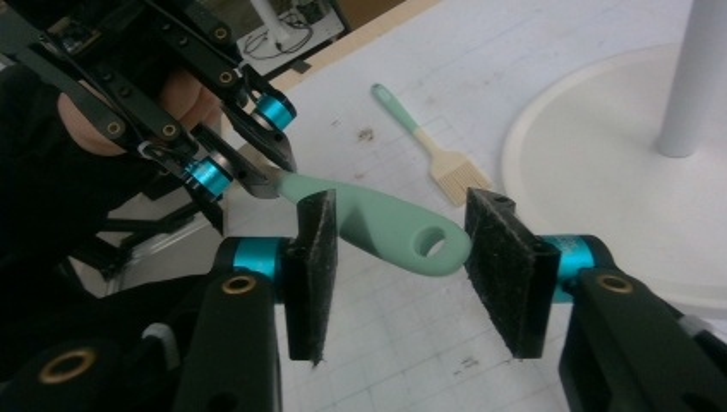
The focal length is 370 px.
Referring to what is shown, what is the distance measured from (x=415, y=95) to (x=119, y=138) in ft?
0.96

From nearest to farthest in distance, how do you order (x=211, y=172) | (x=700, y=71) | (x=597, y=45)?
(x=211, y=172) → (x=700, y=71) → (x=597, y=45)

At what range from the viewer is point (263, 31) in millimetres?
2270

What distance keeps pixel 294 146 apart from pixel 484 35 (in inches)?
9.45

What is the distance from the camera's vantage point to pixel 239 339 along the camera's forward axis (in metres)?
0.06

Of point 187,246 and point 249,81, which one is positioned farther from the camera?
point 187,246

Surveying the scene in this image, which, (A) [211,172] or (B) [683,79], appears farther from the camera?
(B) [683,79]

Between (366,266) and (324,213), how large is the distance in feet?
0.65

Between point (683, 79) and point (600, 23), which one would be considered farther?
point (600, 23)

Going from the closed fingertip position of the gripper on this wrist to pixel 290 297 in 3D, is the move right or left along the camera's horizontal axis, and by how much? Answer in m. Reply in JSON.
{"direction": "left", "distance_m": 0.024}

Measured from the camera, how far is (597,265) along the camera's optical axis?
76 mm

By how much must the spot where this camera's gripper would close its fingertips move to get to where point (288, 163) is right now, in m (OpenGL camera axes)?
(-0.041, 0.024, -0.048)

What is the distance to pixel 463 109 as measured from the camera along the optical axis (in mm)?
344

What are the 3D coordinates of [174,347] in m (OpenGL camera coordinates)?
(-0.034, -0.025, -0.066)

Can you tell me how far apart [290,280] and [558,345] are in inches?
7.28

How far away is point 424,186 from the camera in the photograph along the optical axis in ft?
1.01

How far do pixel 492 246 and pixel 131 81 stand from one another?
175mm

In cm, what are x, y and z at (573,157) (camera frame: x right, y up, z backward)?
(14.4, 3.3, -25.5)

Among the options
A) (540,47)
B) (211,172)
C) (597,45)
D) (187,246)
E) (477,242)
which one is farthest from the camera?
(187,246)

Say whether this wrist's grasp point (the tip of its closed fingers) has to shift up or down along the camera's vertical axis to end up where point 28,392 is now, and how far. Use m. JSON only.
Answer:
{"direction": "down", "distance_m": 0.017}

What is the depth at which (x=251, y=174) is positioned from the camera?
0.16 m

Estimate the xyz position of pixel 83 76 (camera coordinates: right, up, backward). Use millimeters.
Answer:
(-119, 55, -157)

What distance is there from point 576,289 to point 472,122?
27.9 centimetres

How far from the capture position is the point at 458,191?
11.25 inches

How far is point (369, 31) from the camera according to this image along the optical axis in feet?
1.78

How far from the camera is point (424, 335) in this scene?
23.5 cm

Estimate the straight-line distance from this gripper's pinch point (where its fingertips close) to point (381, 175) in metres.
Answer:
0.23
